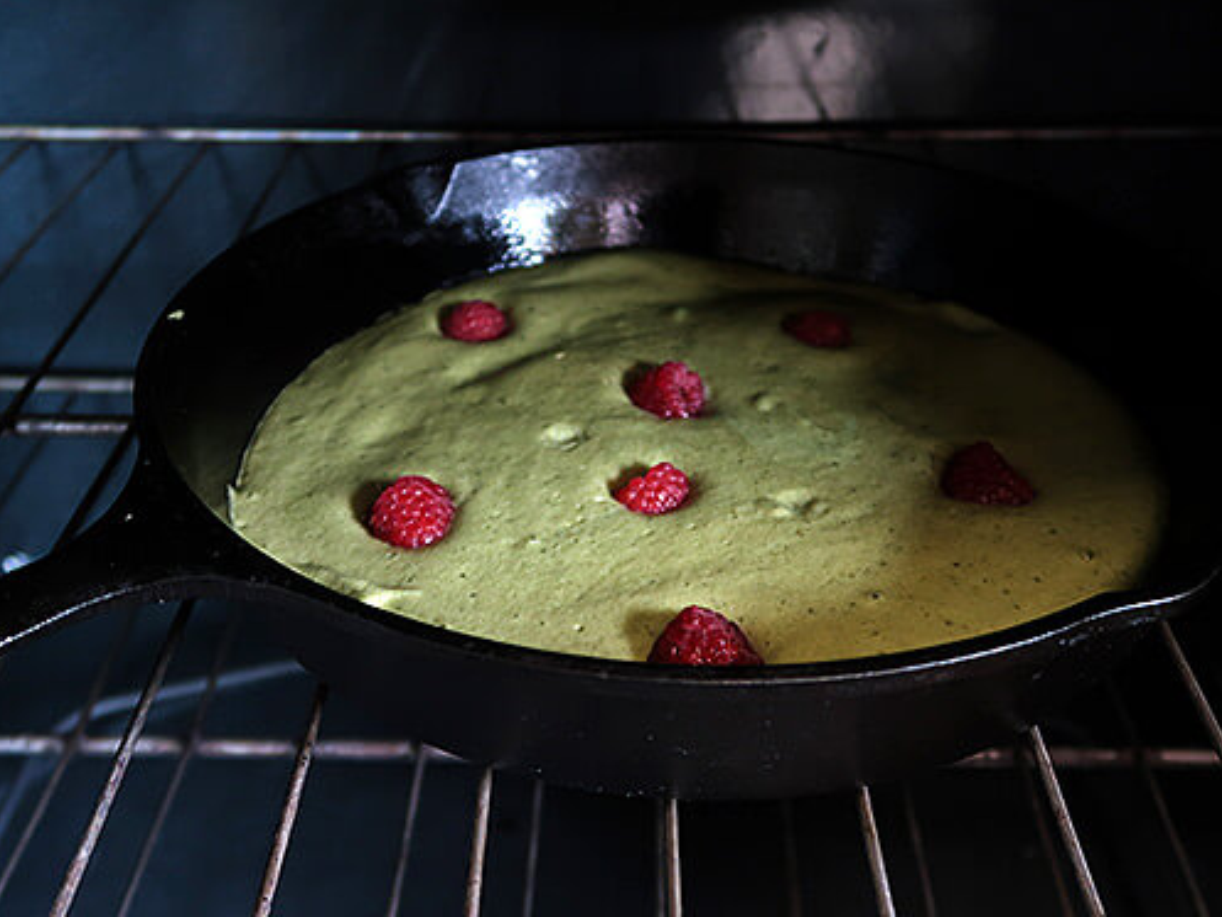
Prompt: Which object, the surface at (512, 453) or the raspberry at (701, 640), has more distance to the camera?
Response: The surface at (512, 453), by depth.

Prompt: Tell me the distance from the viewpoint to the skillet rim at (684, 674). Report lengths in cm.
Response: Its depth is about 40.3 centimetres.

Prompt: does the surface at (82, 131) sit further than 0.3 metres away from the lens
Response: Yes

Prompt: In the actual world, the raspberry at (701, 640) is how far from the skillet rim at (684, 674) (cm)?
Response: About 5.5 centimetres apart.

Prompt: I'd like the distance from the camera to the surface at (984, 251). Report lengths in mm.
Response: It's 631 millimetres away.

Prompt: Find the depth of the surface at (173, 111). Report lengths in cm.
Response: 68.4 centimetres.

